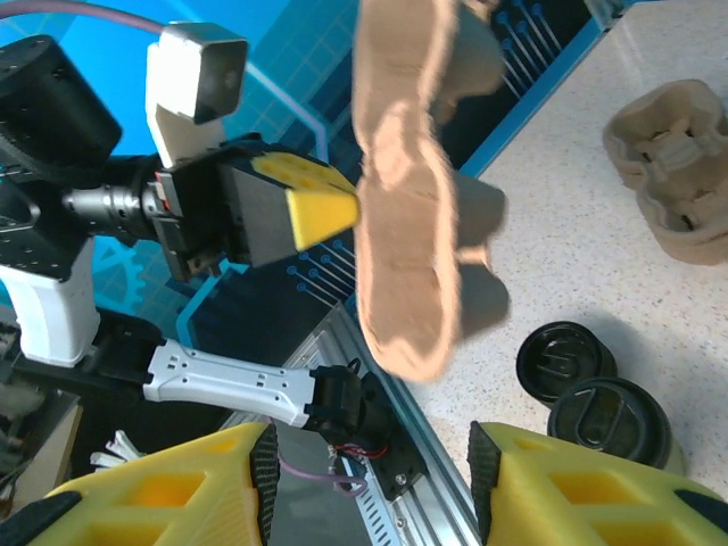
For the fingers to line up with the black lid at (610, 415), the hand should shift 185 millimetres right.
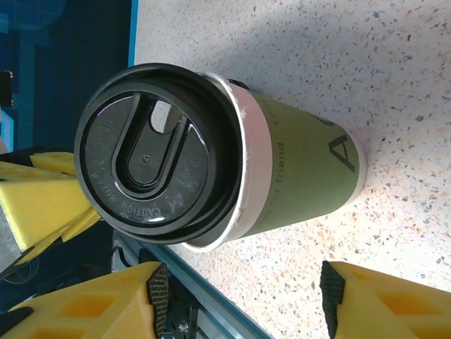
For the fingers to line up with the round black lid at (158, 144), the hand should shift 34 millimetres left.
